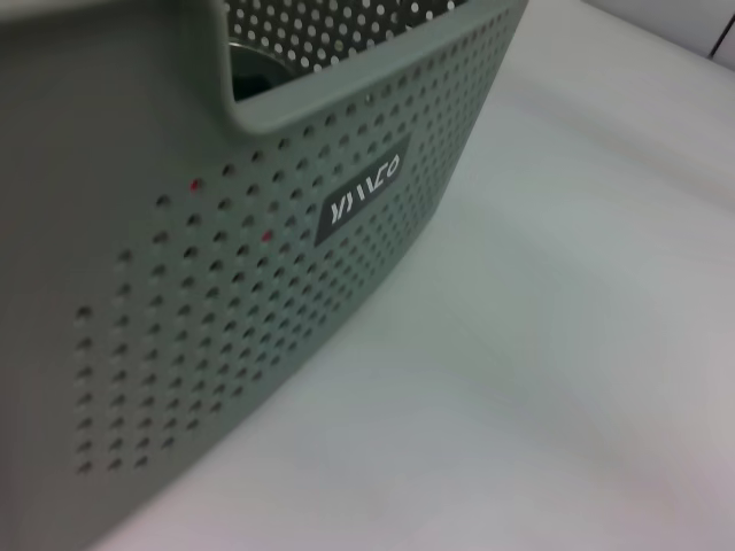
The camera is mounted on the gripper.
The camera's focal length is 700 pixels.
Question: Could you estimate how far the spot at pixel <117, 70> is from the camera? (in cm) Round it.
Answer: 12 cm

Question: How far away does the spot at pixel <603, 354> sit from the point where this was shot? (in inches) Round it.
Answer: 14 in

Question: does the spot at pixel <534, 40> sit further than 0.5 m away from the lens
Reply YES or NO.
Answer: YES

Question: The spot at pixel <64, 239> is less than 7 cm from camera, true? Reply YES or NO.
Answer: NO

